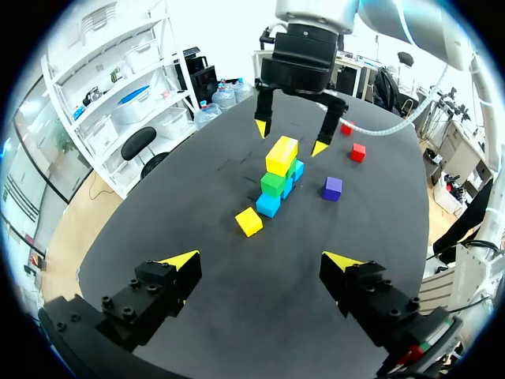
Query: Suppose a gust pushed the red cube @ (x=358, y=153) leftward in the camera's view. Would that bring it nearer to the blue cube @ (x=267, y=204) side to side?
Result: yes
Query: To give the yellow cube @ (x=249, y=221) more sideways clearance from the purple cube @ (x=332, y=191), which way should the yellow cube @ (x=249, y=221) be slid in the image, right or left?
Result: left
